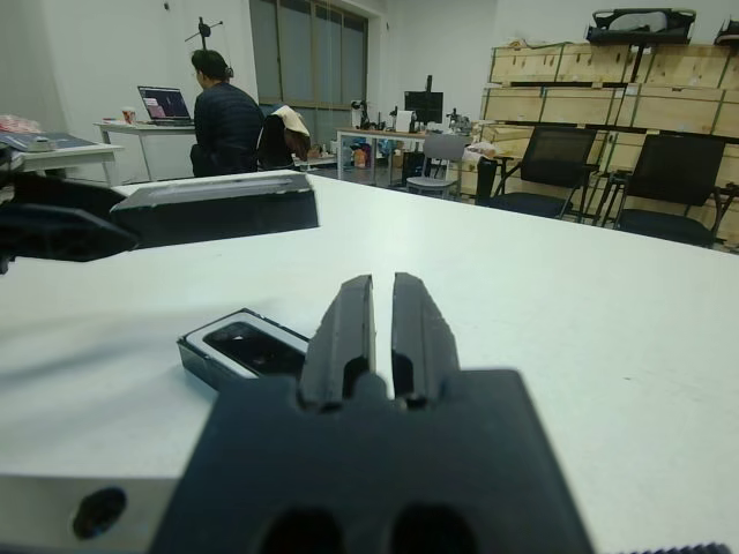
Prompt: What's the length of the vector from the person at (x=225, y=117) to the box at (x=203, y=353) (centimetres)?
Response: 239.9cm

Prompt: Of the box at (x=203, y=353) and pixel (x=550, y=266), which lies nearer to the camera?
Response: the box at (x=203, y=353)

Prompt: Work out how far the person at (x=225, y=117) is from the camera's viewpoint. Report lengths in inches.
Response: 83.4in

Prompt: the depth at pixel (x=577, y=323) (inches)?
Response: 11.5in

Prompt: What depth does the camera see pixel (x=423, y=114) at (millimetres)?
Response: 3681mm

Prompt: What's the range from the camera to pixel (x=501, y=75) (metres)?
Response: 2.917m

